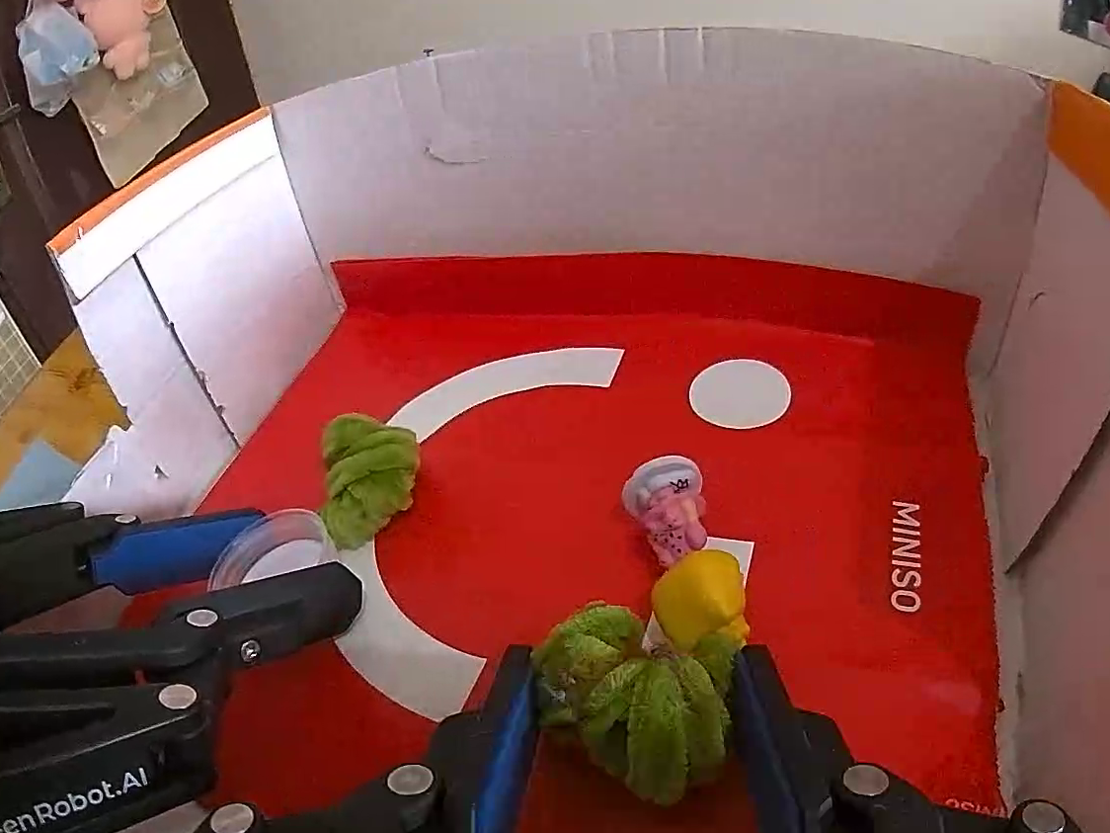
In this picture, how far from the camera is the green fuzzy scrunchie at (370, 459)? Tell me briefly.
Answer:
From the viewpoint of this photo, the green fuzzy scrunchie at (370, 459) is 155 mm away.
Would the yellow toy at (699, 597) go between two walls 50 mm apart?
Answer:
Yes
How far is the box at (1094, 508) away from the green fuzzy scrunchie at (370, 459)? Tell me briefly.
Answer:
Going straight from the box at (1094, 508) to the green fuzzy scrunchie at (370, 459) covers 180 mm.
